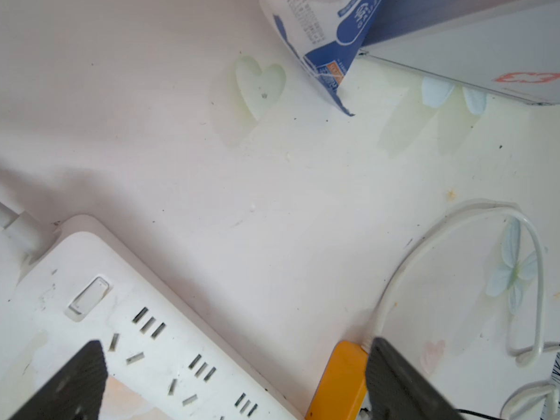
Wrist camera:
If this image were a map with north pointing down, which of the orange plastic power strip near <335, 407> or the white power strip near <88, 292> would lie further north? the orange plastic power strip
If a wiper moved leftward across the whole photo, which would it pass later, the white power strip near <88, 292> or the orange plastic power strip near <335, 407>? the white power strip
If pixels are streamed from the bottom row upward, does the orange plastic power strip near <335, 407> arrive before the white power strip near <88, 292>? yes
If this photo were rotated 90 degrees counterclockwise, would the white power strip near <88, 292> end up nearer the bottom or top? bottom
